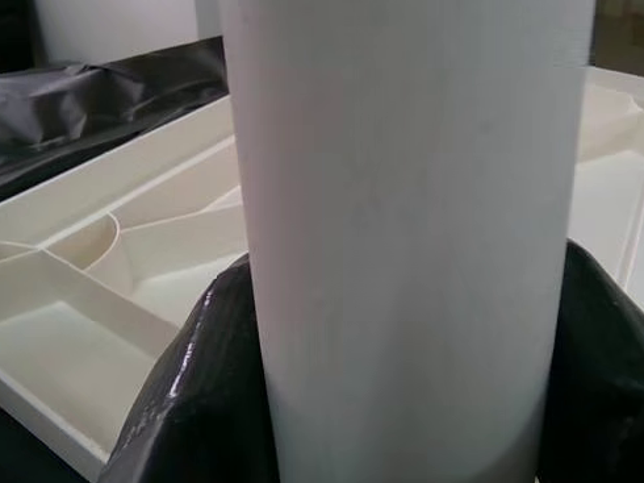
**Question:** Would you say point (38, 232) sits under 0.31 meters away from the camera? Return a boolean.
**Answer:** true

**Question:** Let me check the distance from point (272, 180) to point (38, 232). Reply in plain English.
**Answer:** roughly 0.19 meters

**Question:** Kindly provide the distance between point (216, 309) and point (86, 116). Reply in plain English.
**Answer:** Close to 0.38 meters.

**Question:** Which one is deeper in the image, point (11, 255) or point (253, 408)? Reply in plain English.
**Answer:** Point (11, 255) lies farther out.

